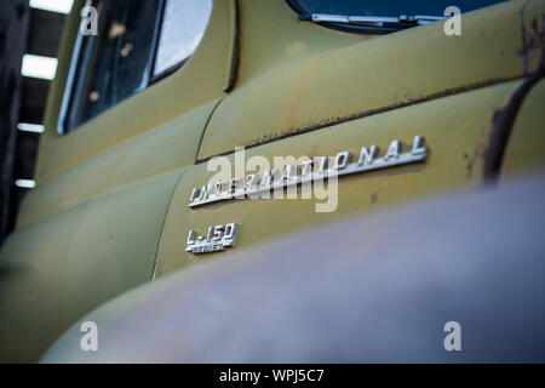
Prompt: How far are the l-150 badge at x=212, y=239 and the chrome lettering emblem at x=308, y=172 from each other?
(1) 0.22 m
(2) 0.05 m
(3) 0.11 m
(4) 0.47 m
Response: 1

